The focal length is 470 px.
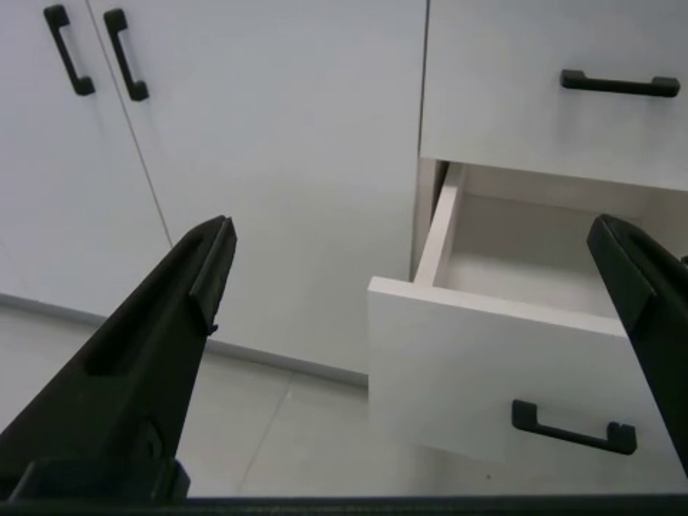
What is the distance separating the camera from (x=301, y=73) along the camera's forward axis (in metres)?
0.521

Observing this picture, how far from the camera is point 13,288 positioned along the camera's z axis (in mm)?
974

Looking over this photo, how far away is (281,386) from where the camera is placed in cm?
89.6

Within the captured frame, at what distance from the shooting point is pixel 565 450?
0.418 meters

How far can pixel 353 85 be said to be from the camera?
0.510 metres

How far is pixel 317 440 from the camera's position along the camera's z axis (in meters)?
0.819

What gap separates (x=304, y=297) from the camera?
2.396ft

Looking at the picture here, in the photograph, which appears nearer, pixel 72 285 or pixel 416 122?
pixel 416 122

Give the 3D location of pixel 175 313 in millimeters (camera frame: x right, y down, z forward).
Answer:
(-34, 11, 97)

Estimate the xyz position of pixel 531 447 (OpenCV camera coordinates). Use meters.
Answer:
(0.177, 0.181, 0.431)

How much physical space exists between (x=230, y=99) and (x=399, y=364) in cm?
36.9

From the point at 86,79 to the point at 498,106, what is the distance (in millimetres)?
495

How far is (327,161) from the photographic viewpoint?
57.6 cm

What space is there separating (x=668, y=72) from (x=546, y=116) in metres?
0.110

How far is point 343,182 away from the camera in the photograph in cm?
58.7

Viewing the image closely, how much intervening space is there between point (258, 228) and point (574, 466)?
1.581ft

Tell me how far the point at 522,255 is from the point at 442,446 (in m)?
0.307

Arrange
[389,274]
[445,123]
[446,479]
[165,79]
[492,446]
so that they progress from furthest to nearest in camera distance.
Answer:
[446,479] > [389,274] > [165,79] > [445,123] > [492,446]

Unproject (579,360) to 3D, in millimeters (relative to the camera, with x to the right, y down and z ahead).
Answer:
(179, 78, 344)

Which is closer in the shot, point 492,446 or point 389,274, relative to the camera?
point 492,446

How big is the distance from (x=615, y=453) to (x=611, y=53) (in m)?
0.365

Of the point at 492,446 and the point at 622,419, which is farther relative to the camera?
the point at 492,446

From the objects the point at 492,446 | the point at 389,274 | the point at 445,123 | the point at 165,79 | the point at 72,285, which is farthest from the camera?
the point at 72,285
